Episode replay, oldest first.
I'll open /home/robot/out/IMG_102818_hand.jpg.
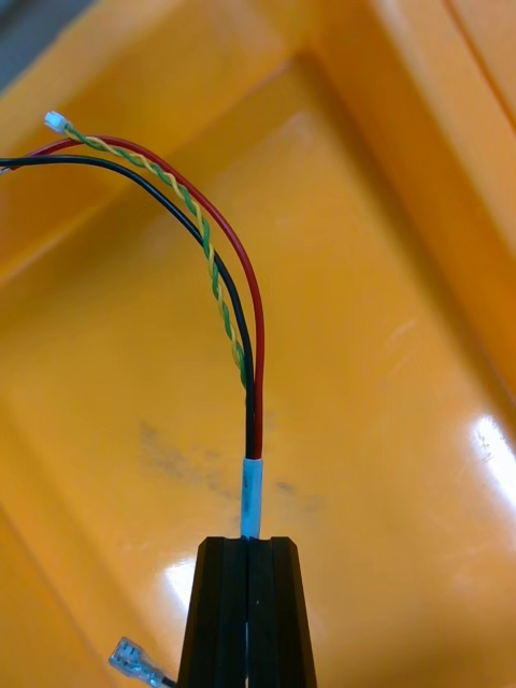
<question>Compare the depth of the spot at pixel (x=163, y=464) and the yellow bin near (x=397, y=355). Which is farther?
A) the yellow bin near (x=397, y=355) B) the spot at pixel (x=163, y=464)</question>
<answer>B</answer>
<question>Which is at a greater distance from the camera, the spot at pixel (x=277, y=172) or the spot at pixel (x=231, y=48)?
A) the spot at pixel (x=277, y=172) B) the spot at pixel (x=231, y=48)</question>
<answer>A</answer>
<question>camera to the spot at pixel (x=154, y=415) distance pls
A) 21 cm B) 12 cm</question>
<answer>A</answer>
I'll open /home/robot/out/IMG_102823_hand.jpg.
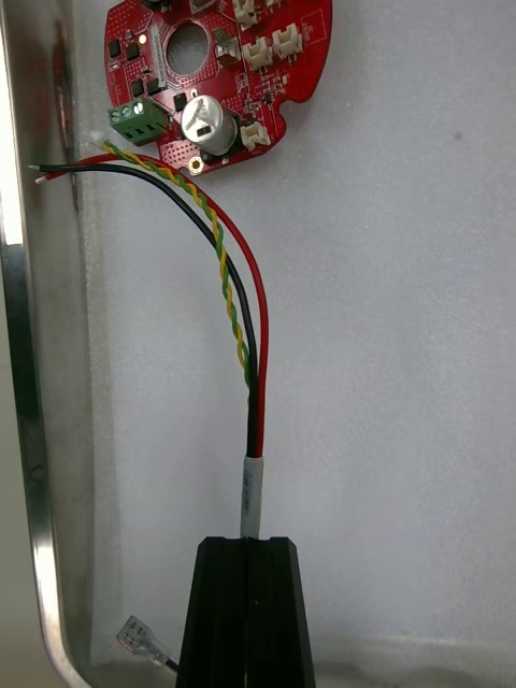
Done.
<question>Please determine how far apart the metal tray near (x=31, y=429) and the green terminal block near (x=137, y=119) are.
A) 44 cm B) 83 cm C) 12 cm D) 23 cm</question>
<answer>C</answer>
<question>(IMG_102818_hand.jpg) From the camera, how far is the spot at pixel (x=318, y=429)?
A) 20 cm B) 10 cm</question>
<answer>A</answer>
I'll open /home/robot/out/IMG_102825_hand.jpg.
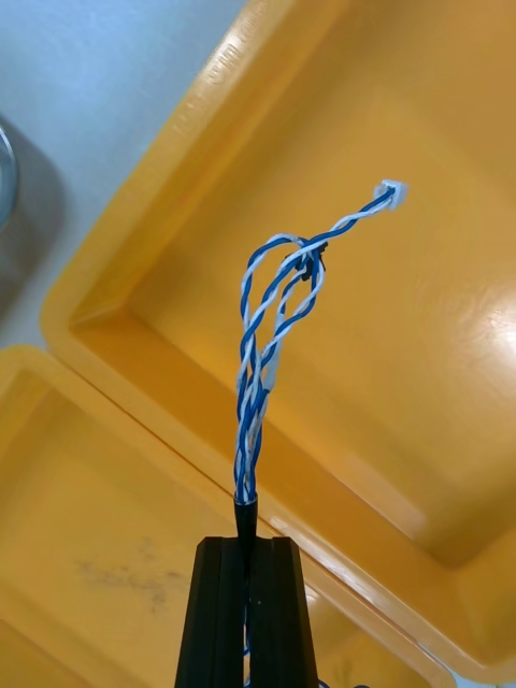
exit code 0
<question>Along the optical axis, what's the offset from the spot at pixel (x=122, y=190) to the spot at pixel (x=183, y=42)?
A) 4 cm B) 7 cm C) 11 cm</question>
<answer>A</answer>
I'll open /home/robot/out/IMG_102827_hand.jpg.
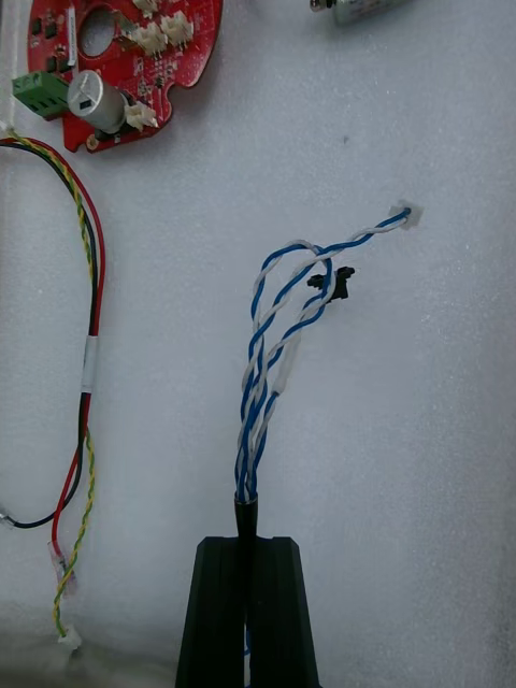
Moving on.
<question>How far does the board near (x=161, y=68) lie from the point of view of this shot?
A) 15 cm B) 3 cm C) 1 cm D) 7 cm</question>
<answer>A</answer>
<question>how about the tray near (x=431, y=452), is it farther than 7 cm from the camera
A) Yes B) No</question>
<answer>A</answer>
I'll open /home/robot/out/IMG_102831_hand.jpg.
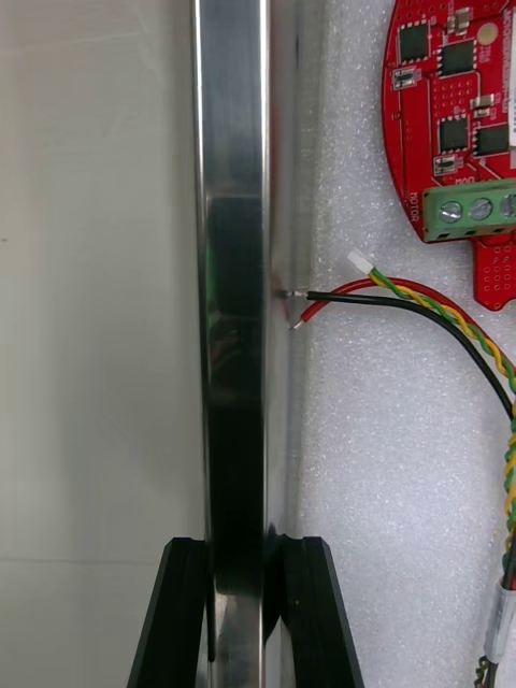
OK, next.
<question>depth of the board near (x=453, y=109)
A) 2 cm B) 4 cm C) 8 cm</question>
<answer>C</answer>
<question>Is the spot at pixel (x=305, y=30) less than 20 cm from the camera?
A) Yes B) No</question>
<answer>A</answer>
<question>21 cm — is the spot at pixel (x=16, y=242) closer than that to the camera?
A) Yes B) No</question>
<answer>A</answer>
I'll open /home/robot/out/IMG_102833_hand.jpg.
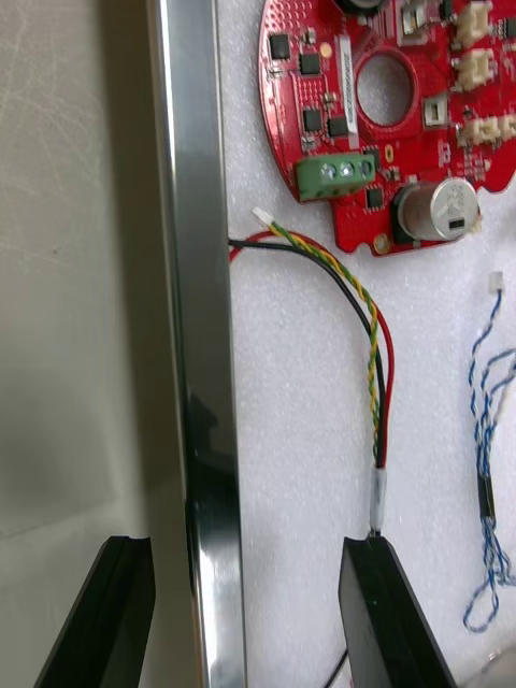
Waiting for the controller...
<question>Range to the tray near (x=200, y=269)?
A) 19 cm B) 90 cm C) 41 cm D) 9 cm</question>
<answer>D</answer>
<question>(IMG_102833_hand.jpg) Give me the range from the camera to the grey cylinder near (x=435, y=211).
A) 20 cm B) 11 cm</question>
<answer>B</answer>
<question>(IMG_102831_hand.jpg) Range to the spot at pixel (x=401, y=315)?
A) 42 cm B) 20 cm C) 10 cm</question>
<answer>C</answer>
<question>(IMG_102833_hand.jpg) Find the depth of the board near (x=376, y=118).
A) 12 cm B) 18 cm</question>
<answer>A</answer>
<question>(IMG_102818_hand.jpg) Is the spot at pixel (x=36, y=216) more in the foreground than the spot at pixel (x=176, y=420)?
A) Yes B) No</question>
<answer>A</answer>
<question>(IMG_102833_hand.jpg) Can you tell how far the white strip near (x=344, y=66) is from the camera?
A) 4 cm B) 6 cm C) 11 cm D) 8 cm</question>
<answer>C</answer>
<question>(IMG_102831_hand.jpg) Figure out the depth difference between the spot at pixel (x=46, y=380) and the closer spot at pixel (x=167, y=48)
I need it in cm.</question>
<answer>2 cm</answer>
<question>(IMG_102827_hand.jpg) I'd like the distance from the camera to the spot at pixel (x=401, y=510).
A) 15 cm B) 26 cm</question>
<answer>A</answer>
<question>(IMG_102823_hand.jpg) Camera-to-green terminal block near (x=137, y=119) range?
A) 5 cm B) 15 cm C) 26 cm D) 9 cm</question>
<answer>B</answer>
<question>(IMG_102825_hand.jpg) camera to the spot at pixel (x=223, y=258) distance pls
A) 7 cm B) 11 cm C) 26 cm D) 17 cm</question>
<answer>C</answer>
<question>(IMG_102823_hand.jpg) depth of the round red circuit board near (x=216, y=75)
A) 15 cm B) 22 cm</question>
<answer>A</answer>
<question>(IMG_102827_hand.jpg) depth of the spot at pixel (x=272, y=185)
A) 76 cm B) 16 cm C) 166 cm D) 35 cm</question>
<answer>B</answer>
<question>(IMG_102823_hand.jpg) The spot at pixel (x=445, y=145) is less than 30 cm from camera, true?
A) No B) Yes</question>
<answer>B</answer>
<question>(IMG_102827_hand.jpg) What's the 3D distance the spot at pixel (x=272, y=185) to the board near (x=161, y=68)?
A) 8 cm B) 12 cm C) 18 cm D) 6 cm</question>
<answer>D</answer>
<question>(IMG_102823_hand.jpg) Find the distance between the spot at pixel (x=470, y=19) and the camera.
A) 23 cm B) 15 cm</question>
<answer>B</answer>
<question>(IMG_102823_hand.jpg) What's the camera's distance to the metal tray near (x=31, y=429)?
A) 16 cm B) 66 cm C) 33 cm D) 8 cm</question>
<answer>A</answer>
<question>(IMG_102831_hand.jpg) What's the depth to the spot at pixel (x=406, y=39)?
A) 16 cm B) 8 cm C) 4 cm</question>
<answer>B</answer>
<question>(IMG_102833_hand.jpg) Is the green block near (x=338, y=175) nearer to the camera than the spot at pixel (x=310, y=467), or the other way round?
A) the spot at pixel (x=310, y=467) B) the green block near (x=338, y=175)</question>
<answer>B</answer>
